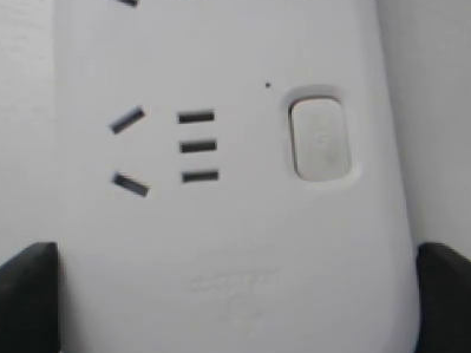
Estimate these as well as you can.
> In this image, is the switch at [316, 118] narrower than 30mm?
yep
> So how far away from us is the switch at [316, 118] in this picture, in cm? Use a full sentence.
The range from the camera to the switch at [316, 118] is 11.5cm.
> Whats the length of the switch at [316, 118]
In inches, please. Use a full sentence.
The estimate for the length of the switch at [316, 118] is 0.6in.
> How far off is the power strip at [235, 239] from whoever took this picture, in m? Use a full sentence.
The power strip at [235, 239] appears at a camera distance of 0.111m.
